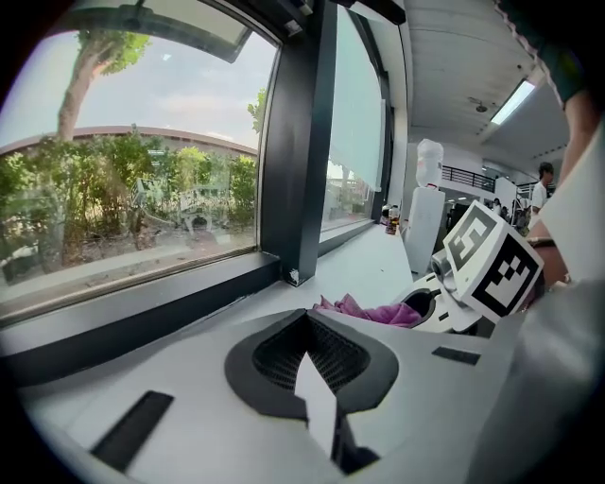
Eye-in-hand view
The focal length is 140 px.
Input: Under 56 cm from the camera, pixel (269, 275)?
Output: Yes.
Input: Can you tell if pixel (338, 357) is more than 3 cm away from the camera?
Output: Yes.
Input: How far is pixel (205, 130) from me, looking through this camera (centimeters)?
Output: It's roughly 18.2 cm from the lens.
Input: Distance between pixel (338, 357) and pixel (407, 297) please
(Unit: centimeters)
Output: Just about 15.1 cm.
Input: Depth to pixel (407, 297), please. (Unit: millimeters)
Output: I'd say 158 mm.
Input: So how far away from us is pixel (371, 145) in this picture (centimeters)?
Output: Estimated at 105.7 cm.
